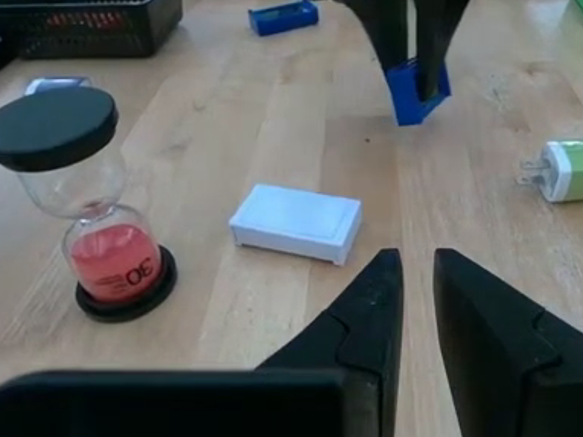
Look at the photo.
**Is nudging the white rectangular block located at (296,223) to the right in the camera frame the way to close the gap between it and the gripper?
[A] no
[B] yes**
B

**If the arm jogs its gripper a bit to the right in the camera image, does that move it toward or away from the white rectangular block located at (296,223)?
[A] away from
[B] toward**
A

